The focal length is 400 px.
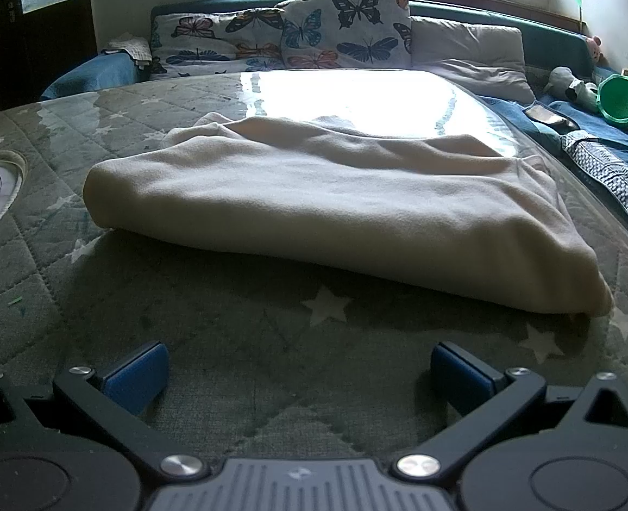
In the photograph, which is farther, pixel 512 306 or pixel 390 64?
pixel 390 64

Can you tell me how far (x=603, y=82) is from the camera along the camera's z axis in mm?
1432

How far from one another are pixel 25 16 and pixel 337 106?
2.62m

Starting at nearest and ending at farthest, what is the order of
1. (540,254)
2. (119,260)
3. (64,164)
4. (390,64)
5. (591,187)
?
(540,254) < (119,260) < (64,164) < (591,187) < (390,64)

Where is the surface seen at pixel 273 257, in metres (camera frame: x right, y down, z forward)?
(-0.021, 0.001, 0.214)

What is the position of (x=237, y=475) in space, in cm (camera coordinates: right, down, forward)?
(-1.2, 3.6, 5.8)

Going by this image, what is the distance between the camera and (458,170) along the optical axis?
252 millimetres

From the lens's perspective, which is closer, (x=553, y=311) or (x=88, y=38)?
(x=553, y=311)

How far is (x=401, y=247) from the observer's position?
0.589 feet

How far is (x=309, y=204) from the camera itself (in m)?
0.19

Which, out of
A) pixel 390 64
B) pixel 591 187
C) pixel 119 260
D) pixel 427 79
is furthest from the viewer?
pixel 390 64

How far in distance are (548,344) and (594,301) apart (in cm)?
3.2

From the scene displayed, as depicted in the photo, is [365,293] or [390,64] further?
[390,64]

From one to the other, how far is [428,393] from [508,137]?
311 mm

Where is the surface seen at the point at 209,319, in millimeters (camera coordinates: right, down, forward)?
(-47, 29, 179)

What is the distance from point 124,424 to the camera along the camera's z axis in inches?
2.65

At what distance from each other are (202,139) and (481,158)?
0.611ft

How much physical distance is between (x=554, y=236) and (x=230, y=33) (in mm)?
1726

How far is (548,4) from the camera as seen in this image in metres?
2.14

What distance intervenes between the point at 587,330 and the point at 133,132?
0.40m

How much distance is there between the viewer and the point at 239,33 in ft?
5.06

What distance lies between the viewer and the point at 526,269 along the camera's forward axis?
174 millimetres

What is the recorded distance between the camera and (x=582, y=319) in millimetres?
180
